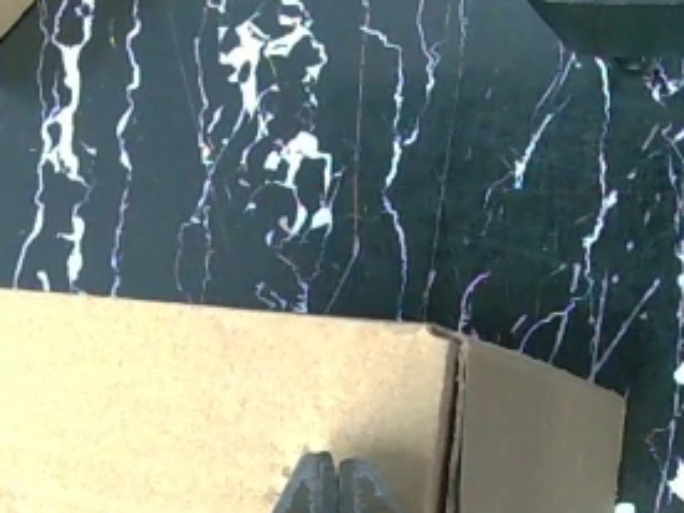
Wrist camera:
Tell me the distance from the camera to the surface at (325, 484). Answer in inches. 5.1
Tell me how far into the scene the surface at (449, 303) sits, measured from the camera. Answer in inches. 13.5
How far would I have to move to get from the surface at (266, 219) to the surface at (467, 125) in a straight line (inches)? 3.5
how far the surface at (449, 303) from the surface at (613, 142)
Answer in inches. 3.0
In this picture, how far from the camera is the surface at (266, 219) (inches)? 15.3
Of the surface at (83, 16) and the surface at (224, 486), which is a longer way from the camera? surface at (83, 16)
please estimate depth for the surface at (613, 142)
Answer in inches. 12.8
